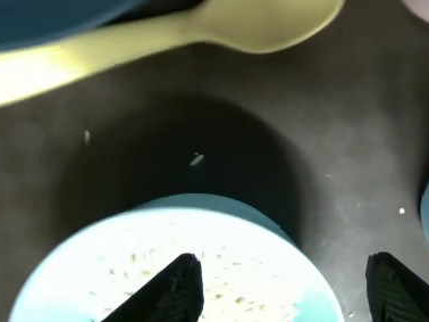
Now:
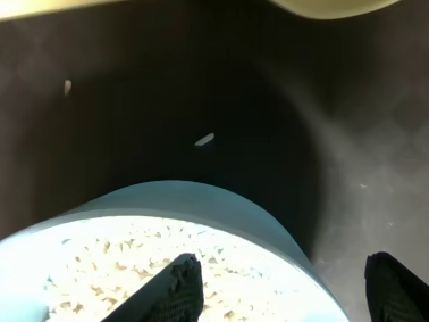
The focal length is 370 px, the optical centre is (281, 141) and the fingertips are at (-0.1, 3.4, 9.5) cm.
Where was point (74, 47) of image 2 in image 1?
[89, 105]
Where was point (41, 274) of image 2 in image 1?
[84, 288]
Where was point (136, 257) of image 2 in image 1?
[157, 263]
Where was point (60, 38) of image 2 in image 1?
[78, 100]
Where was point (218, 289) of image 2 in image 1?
[227, 280]
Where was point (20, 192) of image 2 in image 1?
[59, 223]
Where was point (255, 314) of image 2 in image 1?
[261, 297]
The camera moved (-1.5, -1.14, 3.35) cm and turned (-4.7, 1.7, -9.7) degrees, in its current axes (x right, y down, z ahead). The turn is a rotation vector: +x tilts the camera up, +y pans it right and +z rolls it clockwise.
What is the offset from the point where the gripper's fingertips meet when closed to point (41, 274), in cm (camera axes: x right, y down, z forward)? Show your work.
Match in image 1: (84, 288)
Lens distortion: small
Corrected for the turn = (84, 288) rotated by (4.7, -1.7, 9.7) degrees = (55, 221)
Disparity in y = 221 - 274 = -53 px
Pixels from centre = 221 - 141 = 80 px
Depth = (focal length * move down - pixels from centre * move ahead) / disparity = (370 * (-1.14) - 80 * 3.35) / (-53) = (-421.8 - 268) / (-53) = -689.8 / (-53) = 13.0 cm
Right of the camera = (x - centre x) * depth / focal length = (41 - 281) * 13.0 / 370 = -8.4 cm
Down from the camera = (y - centre y) * depth / focal length = (274 - 141) * 13.0 / 370 = 4.7 cm
From the fingertips = (right, down, depth) - fingertips = (-8.4, 4.7, 13.0) - (-0.1, 3.4, 9.5) = (-8.3, 1.3, 3.5) cm
Between the fingers? no
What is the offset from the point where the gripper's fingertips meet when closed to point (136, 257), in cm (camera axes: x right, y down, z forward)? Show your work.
Match in image 1: (157, 263)
Lens distortion: small
Corrected for the turn = (157, 263) rotated by (4.7, -1.7, 9.7) degrees = (131, 208)
Disparity in y = 208 - 257 = -49 px
Pixels from centre = 208 - 141 = 67 px
Depth = (focal length * move down - pixels from centre * move ahead) / disparity = (370 * (-1.14) - 67 * 3.35) / (-49) = (-421.8 - 224.45) / (-49) = -646.25 / (-49) = 13.2 cm
Right of the camera = (x - centre x) * depth / focal length = (136 - 281) * 13.2 / 370 = -5.2 cm
Down from the camera = (y - centre y) * depth / focal length = (257 - 141) * 13.2 / 370 = 4.1 cm
From the fingertips = (right, down, depth) - fingertips = (-5.2, 4.1, 13.2) - (-0.1, 3.4, 9.5) = (-5.1, 0.7, 3.7) cm
Between the fingers? no
